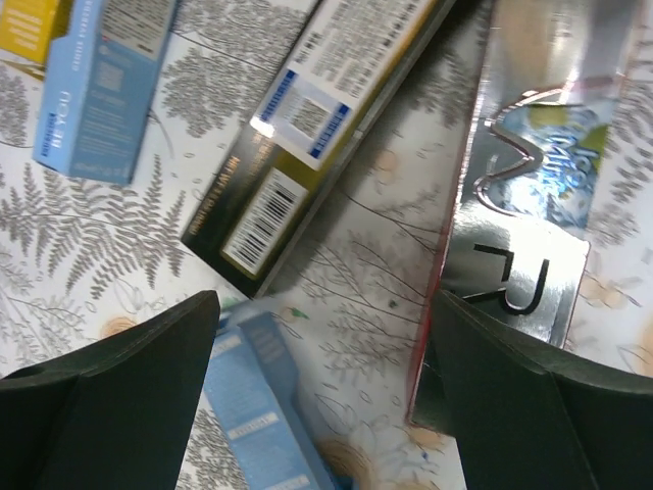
1. Based on the image, should the gripper go left or right to retreat from the pale blue carton at (105, 63)?
Right.
2. Toward which side edge of the image should the yellow carton at (31, 22) be moved to line up with the gripper?
Right.
